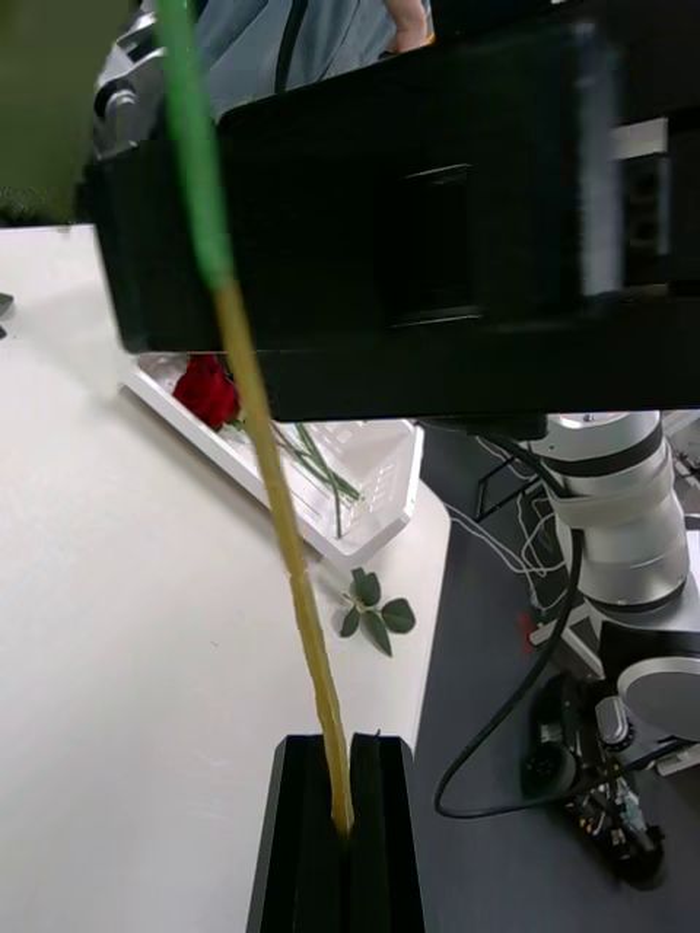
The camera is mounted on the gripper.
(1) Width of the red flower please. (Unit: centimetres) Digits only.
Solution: 7.4
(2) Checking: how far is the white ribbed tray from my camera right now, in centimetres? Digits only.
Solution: 84.0
